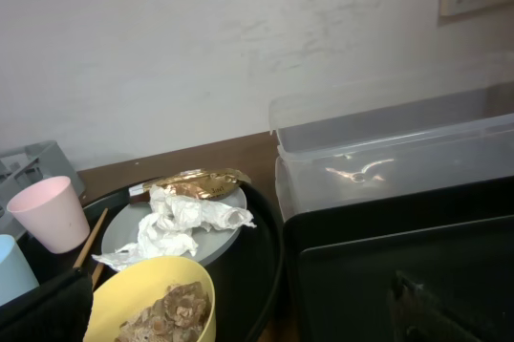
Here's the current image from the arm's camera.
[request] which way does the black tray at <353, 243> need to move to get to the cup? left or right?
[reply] left
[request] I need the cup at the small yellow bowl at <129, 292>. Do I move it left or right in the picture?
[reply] right
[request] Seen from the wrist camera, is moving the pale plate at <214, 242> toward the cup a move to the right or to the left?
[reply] left
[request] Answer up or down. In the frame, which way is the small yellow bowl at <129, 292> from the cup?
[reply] down
